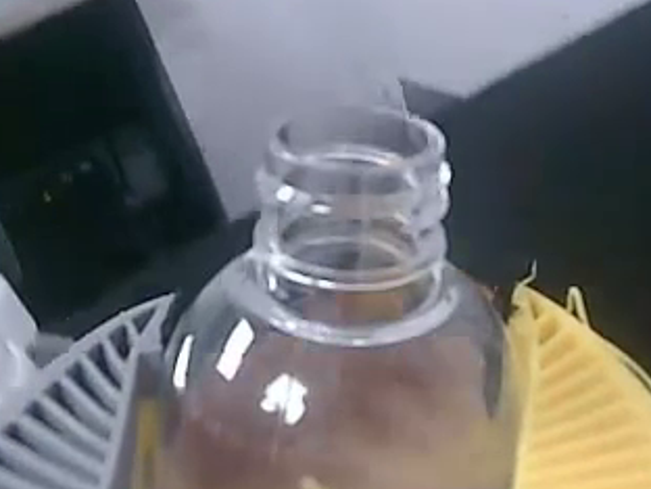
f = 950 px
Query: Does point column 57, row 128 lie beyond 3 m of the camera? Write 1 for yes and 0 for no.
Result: 0
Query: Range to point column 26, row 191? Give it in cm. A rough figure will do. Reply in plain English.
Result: The z-distance from the camera to point column 26, row 191 is 139 cm.
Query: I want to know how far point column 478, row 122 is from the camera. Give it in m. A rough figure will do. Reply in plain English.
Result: Along the camera's viewing axis, point column 478, row 122 is 0.53 m out.
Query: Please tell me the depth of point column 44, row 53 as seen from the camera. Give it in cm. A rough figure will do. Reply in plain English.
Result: Along the camera's viewing axis, point column 44, row 53 is 137 cm out.
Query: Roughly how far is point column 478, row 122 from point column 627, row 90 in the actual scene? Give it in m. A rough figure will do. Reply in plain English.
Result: Taking depth into account, point column 478, row 122 and point column 627, row 90 are 0.08 m apart.
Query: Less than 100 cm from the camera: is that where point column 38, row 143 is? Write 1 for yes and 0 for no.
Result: 0
